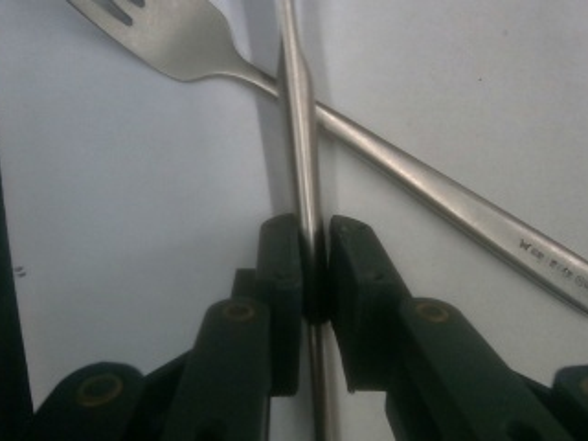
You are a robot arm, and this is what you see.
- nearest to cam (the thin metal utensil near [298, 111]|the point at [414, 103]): The thin metal utensil near [298, 111].
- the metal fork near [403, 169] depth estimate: 11.3 centimetres.
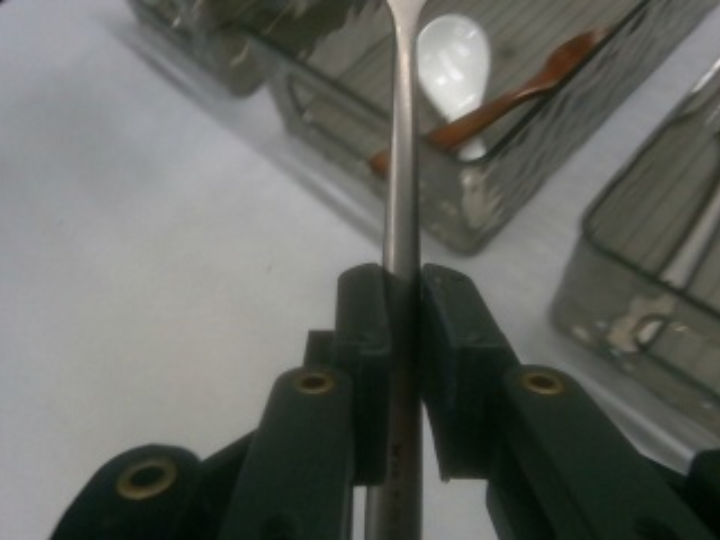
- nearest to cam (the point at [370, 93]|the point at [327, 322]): The point at [327, 322].
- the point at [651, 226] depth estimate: 23.7 centimetres.
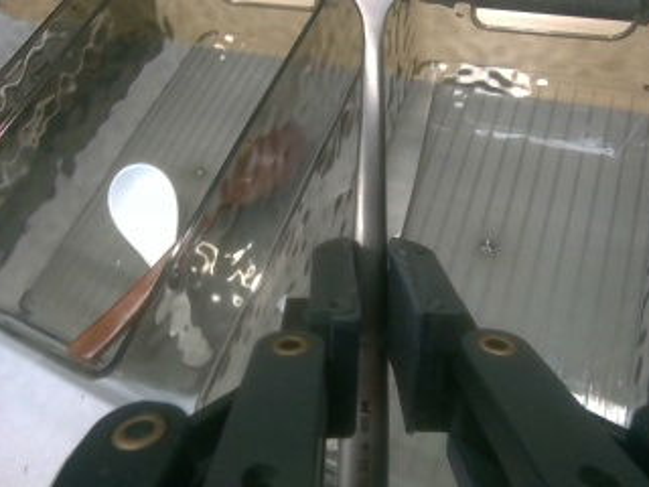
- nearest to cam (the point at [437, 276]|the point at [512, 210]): The point at [437, 276].
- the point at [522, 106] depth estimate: 26.8 centimetres.
